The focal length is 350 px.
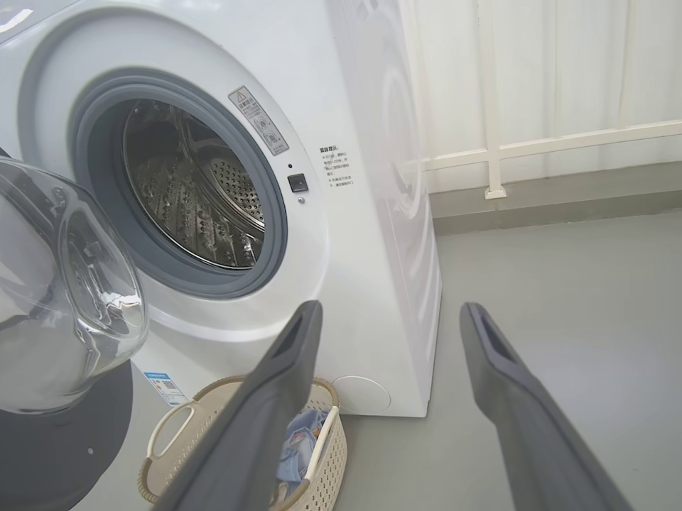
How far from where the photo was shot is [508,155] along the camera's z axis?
115.6cm

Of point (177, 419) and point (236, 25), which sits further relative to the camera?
point (177, 419)

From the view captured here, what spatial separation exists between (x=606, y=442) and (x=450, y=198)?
96.7 centimetres

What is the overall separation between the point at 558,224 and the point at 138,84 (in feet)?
3.713

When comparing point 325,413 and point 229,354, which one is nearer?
point 325,413

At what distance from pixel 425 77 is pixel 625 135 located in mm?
654

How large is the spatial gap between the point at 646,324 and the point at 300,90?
2.531 feet

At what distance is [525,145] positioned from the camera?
3.744 feet

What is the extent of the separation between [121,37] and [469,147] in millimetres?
1039

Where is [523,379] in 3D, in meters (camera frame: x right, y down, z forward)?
(0.039, 0.027, 0.071)

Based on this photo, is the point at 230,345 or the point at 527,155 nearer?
the point at 230,345

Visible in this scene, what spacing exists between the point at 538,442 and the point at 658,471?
1.986 feet

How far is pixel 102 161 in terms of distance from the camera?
22.30 inches

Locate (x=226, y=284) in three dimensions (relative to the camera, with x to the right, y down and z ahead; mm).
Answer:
(-182, 48, 582)

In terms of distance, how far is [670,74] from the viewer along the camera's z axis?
925 mm

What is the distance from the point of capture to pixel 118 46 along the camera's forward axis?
17.24 inches

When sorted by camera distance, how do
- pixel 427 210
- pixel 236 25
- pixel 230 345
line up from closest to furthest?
pixel 236 25, pixel 230 345, pixel 427 210

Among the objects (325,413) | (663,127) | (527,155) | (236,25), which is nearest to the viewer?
(236,25)

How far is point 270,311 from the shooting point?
581mm

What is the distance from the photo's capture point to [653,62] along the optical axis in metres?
0.931

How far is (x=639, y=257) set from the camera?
81.4 cm

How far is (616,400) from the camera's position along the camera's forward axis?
0.522m

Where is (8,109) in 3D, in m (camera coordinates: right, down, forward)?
(-0.447, -0.196, 0.515)
